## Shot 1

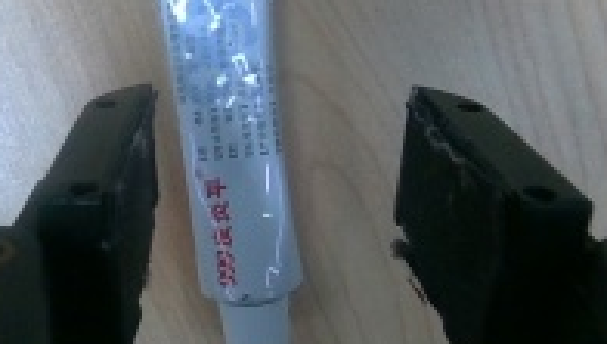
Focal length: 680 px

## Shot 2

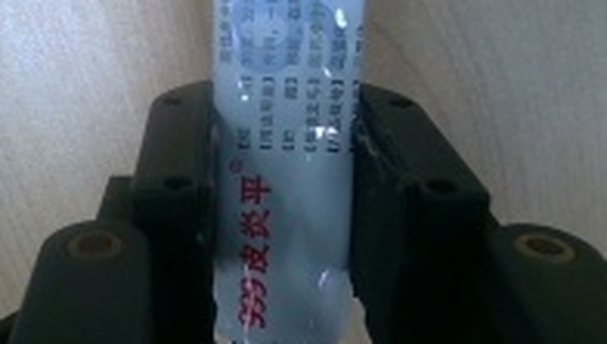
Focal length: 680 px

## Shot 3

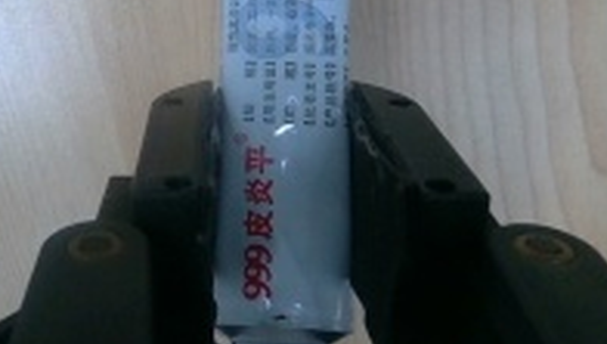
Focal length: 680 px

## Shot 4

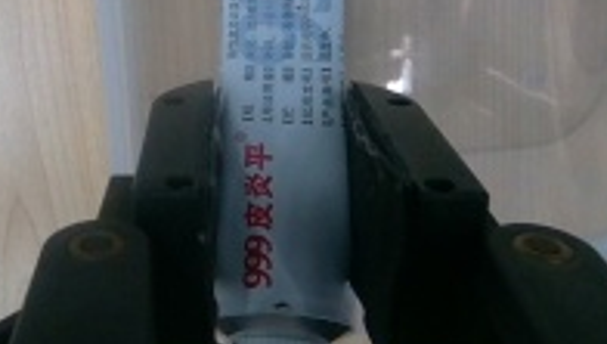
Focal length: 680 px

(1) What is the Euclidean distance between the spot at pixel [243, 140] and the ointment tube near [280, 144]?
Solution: 0.2 inches
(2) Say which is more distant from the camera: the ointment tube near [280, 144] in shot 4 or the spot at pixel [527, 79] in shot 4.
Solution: the spot at pixel [527, 79] in shot 4
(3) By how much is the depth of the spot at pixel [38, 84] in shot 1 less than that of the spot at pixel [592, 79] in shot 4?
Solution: 5.4 inches
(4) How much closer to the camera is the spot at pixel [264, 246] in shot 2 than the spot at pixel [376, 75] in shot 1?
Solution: 2.4 inches
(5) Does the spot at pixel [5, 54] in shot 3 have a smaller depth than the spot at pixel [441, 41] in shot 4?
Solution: yes
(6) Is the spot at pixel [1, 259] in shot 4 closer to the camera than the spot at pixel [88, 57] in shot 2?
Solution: no
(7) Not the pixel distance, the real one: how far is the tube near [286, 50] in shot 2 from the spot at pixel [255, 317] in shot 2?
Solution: 1.5 inches
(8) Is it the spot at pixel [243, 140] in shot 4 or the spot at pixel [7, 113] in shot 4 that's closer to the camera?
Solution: the spot at pixel [243, 140] in shot 4
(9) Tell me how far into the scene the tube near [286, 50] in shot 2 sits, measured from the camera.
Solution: 3.3 inches
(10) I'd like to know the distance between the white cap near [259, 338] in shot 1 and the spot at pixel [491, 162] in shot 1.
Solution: 3.0 inches
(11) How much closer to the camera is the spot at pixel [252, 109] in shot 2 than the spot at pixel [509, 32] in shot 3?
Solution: 5.9 inches
